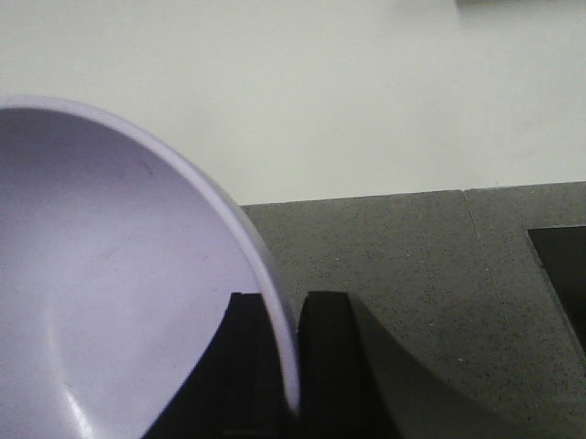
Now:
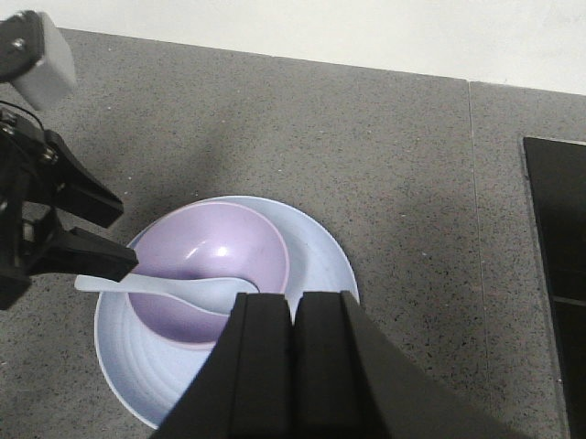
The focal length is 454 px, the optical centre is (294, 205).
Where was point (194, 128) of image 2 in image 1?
hidden
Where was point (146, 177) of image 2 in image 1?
hidden
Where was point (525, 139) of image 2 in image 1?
[529, 231]
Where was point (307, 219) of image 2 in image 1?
hidden
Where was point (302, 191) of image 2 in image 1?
hidden
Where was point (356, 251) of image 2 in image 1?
hidden
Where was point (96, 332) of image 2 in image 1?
out of view
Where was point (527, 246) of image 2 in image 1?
[562, 333]
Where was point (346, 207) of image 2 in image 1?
hidden
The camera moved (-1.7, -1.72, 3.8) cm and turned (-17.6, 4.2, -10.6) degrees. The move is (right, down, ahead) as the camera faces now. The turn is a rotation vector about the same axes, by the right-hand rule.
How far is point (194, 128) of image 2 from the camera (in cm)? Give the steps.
Same point in image 1: hidden, so can't triangulate
Depth by eye ≈ 55.3 cm
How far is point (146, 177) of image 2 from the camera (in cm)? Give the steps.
Same point in image 1: hidden, so can't triangulate
Depth by eye ≈ 50.3 cm
